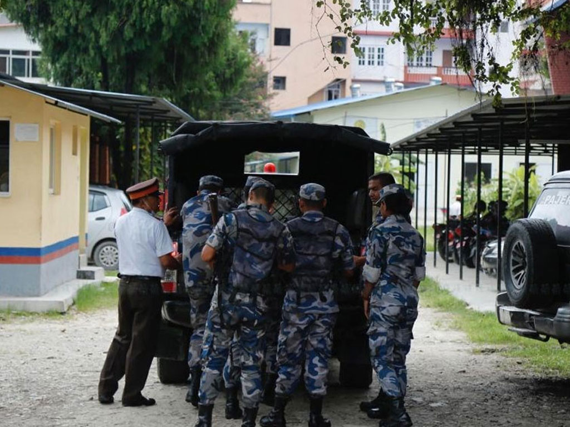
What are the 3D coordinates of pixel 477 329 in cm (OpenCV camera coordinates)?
(246, 148, 1360)

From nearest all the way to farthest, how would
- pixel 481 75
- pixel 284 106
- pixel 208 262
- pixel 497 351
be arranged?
pixel 208 262
pixel 481 75
pixel 497 351
pixel 284 106

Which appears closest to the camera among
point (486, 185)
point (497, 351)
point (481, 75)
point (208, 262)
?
point (208, 262)

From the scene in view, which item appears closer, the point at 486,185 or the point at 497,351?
the point at 497,351

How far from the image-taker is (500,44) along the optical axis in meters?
9.60

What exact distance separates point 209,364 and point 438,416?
203 cm

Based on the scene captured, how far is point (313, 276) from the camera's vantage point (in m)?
7.85

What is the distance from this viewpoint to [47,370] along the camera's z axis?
1038 centimetres

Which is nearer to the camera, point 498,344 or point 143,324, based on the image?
point 143,324

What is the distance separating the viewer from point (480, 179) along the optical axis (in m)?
19.2

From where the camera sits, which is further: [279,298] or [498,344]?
[498,344]

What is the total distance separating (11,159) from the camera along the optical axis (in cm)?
1442

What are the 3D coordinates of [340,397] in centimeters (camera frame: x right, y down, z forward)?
(48, 160, 925)

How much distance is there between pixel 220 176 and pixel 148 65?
16679mm

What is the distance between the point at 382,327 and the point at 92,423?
2.29 meters

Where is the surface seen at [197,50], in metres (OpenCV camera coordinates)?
(-2.21, -4.14, 27.00)

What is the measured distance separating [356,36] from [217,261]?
3.53m

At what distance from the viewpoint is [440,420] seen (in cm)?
830

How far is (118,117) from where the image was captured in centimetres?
2162

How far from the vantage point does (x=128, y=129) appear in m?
21.2

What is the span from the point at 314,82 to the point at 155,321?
186 ft

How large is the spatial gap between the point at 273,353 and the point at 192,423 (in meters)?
0.80

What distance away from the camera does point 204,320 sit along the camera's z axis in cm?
832
